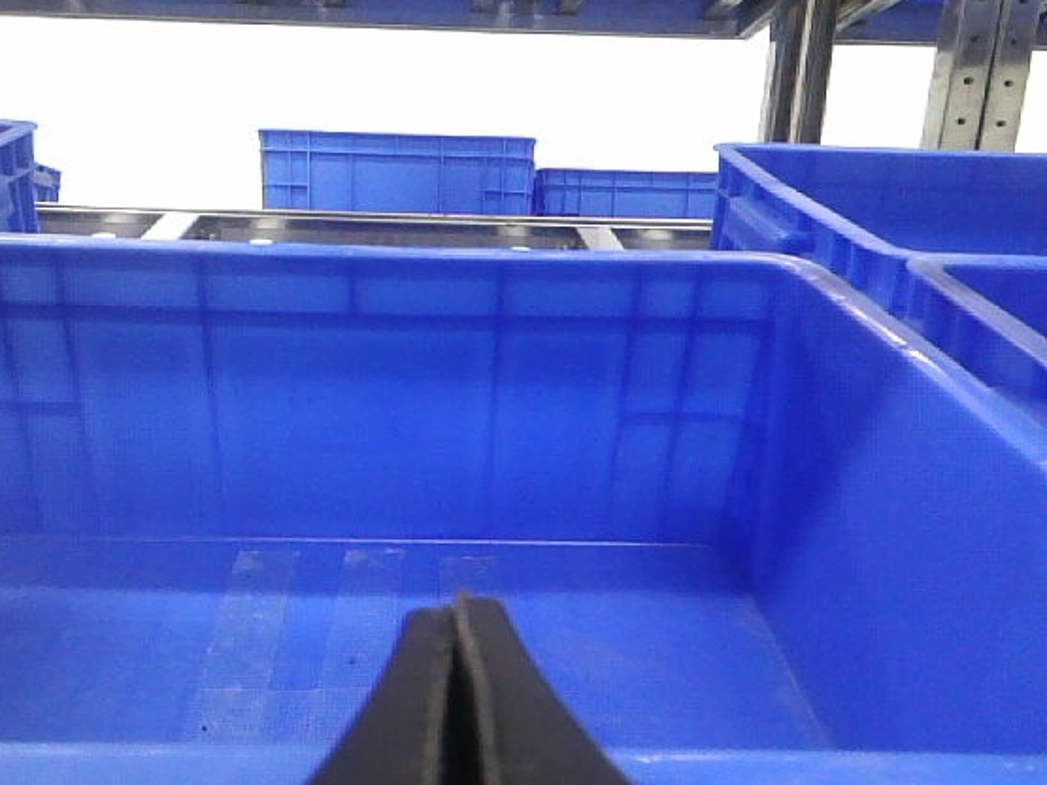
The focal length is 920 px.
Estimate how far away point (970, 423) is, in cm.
28.4
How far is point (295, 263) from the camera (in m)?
0.40
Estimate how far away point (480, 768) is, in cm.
8.2
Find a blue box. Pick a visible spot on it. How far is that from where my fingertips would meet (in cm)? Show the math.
Where the fingertips would meet: at (456, 672), depth ≈ 11.7 cm
Blue box: at (336, 172), depth ≈ 112.9 cm
Forward = object depth − fingertip depth = 112.9 − 11.7 = 101.2 cm
Right of the fingertips ≈ -14.0 cm
Down from the fingertips ≈ -33.6 cm
Distance = √(forward² + right² + down²) = √(101.2² + (-14.0)² + (-33.6)²) = 107.5 cm
